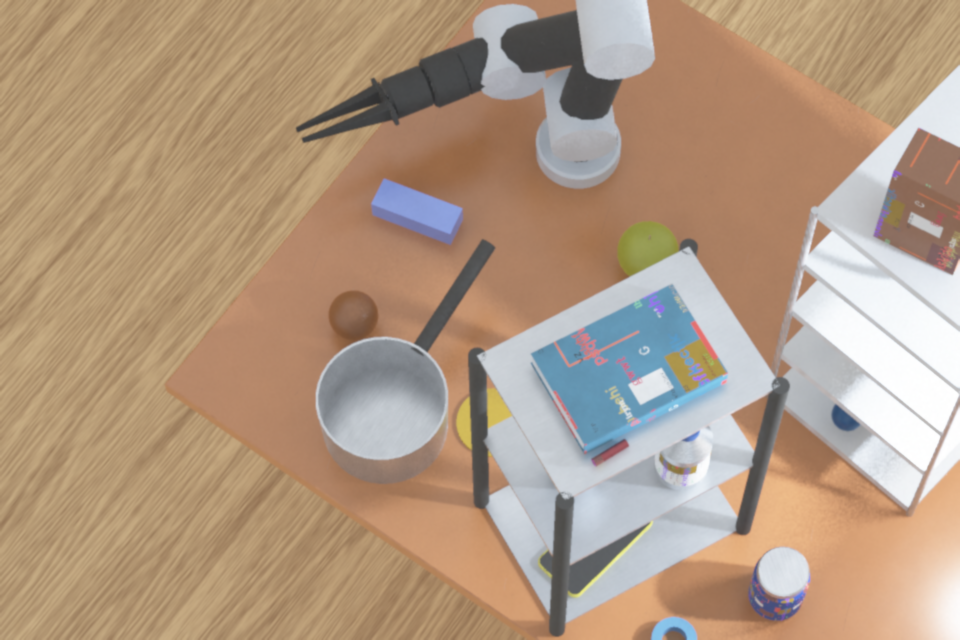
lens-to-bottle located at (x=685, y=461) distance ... 2.8 meters
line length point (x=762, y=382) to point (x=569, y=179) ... 0.7 meters
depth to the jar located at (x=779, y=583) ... 3.0 meters
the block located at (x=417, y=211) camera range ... 3.3 meters
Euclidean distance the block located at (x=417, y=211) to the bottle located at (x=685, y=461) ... 0.7 meters
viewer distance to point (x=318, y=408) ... 3.1 meters
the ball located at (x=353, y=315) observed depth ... 3.2 meters
